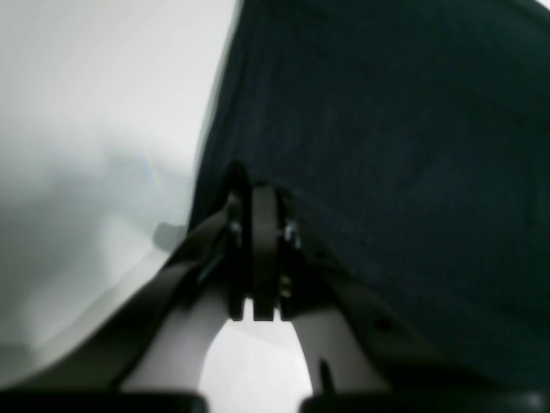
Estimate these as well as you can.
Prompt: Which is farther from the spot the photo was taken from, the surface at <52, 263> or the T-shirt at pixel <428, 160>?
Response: the T-shirt at pixel <428, 160>

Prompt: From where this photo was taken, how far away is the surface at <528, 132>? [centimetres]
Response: ~28.5 cm

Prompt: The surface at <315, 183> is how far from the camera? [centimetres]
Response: ~22.2 cm

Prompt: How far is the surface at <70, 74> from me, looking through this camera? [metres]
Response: ~0.176 m

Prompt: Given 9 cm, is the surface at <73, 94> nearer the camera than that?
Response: no

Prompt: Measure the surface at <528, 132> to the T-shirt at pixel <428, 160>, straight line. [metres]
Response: ~0.112 m

